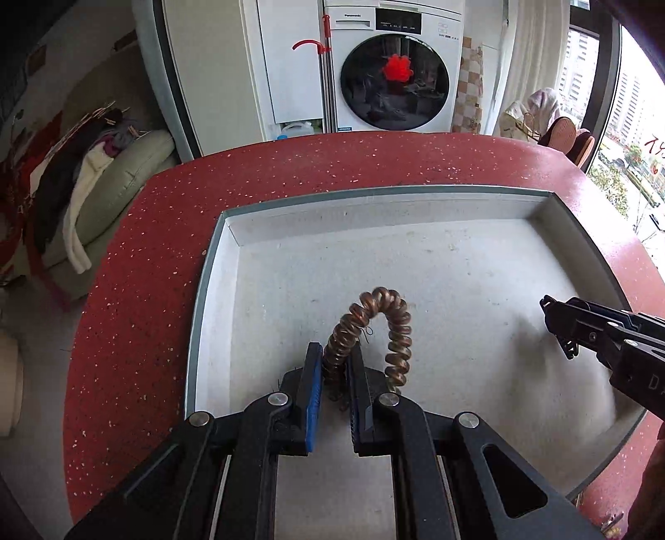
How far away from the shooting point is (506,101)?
74.2 centimetres

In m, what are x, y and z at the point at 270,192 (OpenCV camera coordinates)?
(-0.062, -0.087, 0.229)

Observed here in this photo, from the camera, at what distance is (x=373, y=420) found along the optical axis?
0.234 feet

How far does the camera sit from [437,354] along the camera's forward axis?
129 mm

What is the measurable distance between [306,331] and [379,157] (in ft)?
0.712

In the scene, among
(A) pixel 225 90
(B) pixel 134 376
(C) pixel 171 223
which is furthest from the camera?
(A) pixel 225 90

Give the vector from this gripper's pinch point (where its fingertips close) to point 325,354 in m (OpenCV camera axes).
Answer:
(-0.004, -0.004, -0.021)

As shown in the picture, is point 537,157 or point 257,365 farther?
point 537,157

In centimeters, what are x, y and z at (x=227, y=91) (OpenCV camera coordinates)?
(-36.0, -64.2, 61.7)

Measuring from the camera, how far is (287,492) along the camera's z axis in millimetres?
92

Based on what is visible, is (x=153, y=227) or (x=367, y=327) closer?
(x=367, y=327)

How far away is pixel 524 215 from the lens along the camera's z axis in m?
0.190

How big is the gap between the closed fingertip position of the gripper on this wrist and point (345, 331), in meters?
0.032

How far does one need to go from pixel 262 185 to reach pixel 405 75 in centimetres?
105.2

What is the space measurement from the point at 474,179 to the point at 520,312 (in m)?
0.169

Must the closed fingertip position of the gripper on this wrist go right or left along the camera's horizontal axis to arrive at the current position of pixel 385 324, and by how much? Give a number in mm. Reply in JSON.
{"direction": "right", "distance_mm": 28}

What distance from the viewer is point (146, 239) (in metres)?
0.212

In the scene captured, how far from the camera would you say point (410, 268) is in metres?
0.164

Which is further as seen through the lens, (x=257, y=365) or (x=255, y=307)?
(x=255, y=307)

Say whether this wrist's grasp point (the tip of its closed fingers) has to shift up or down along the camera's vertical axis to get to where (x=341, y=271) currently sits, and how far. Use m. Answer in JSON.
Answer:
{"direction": "up", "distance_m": 0.043}

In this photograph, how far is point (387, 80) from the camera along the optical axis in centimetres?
83.2

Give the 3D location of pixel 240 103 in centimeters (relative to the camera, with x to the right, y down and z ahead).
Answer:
(-32.3, -61.1, 66.6)

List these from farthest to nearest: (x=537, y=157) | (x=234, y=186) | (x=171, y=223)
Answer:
(x=537, y=157) > (x=234, y=186) > (x=171, y=223)

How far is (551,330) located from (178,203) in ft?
1.163

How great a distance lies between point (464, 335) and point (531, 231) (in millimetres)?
141

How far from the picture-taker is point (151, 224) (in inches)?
8.84

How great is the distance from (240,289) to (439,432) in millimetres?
143
